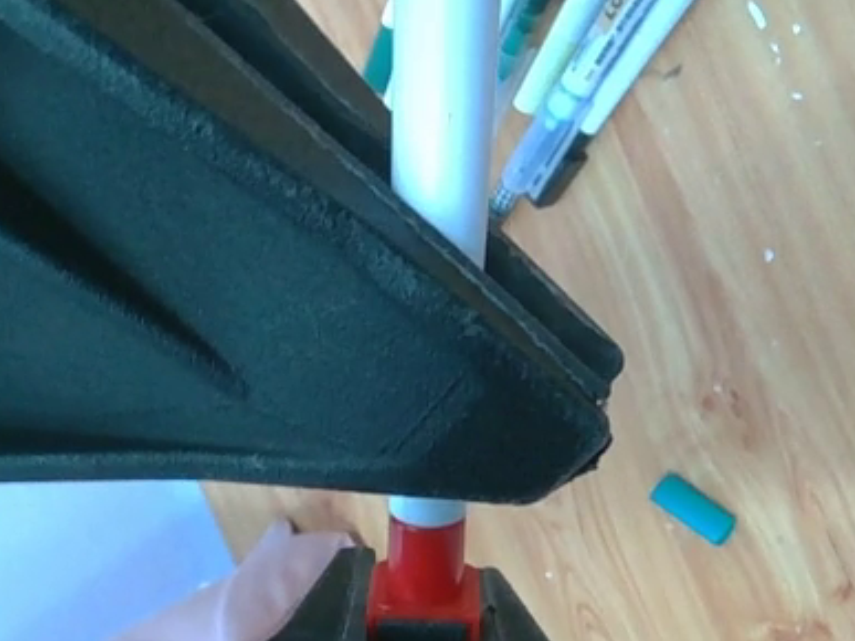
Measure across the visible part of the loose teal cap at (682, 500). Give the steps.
True size ~ 3.2 cm
Endpoints: (656, 482), (730, 535)
Apparent size = sqrt((730 - 656)**2 + (535 - 482)**2) = 91 px
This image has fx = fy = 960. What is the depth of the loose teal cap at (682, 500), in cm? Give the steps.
Distance = focal length * true size / apparent size = 960 * 3.2 / 91 = 33.8 cm
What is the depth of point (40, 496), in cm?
64.6
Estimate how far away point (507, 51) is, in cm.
33.5
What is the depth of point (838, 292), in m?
0.287
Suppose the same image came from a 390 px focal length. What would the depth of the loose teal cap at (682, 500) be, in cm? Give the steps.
Distance = focal length * true size / apparent size = 390 * 3.2 / 91 = 13.7 cm
